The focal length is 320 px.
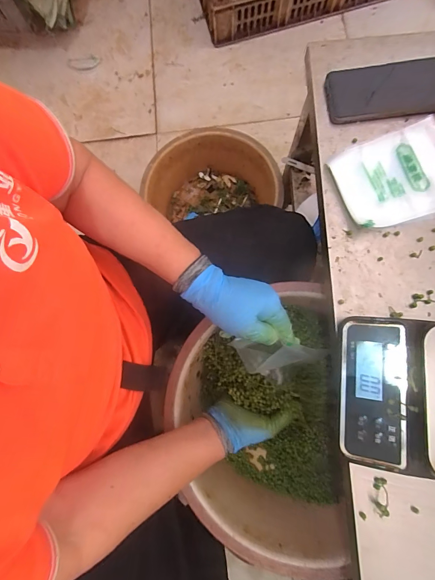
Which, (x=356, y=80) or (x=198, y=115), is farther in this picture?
(x=198, y=115)

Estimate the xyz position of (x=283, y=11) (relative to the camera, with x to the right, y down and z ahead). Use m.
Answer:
(0.201, -0.878, 1.003)

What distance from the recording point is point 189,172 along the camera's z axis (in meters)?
0.894

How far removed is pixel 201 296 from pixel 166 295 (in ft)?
0.535

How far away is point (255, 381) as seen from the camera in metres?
0.445

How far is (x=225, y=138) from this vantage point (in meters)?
0.807

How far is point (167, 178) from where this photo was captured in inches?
33.81

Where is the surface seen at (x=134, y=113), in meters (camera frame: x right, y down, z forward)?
(-0.275, -0.570, 1.002)

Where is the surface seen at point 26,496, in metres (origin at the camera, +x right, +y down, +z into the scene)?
(-0.132, 0.140, 0.211)

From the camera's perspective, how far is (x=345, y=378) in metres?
0.358

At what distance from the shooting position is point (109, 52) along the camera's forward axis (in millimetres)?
1065

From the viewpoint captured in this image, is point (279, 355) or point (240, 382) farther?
point (240, 382)

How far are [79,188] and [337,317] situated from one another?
32.6 centimetres

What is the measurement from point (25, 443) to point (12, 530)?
0.052 metres

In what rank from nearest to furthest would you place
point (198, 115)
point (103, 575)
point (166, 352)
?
point (103, 575), point (166, 352), point (198, 115)

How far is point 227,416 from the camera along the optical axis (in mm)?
442

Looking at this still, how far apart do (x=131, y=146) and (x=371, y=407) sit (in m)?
0.976

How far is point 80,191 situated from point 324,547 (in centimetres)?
53.9

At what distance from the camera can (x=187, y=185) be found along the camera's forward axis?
91.5 cm

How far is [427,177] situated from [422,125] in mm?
70

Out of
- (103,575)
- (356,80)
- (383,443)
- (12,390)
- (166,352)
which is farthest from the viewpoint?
(166,352)

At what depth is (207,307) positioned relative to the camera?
0.354m

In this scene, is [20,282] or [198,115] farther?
[198,115]
